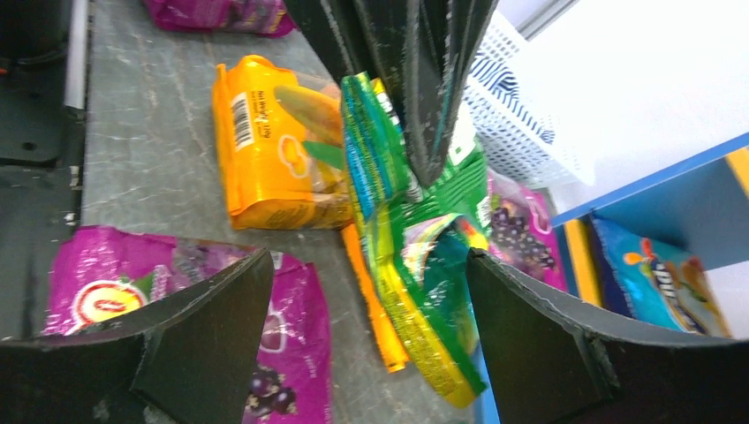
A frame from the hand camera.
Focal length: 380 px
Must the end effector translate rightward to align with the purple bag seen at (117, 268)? no
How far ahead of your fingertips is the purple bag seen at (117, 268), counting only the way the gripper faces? around 0.6 in
